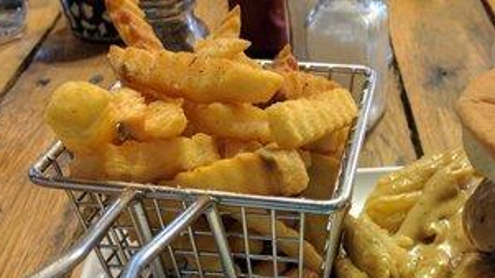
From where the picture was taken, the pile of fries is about 31.8 cm away.
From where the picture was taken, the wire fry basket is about 33.1 cm away.
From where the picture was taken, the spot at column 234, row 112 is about 31.9 cm away.
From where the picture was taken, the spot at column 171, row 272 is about 33.9 cm away.
